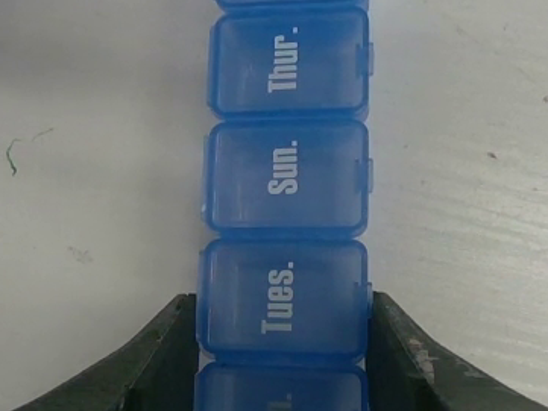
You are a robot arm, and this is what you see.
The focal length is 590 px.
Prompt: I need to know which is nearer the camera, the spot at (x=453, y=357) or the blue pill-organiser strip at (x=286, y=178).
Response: the spot at (x=453, y=357)

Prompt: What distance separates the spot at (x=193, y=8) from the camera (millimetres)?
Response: 179 millimetres

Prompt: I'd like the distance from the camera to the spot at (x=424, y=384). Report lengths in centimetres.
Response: 8.7 centimetres

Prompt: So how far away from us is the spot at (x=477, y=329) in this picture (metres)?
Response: 0.148 metres

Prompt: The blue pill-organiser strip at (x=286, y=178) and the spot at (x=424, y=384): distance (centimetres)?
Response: 6.7 centimetres

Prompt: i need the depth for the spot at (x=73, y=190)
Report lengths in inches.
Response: 6.9 inches

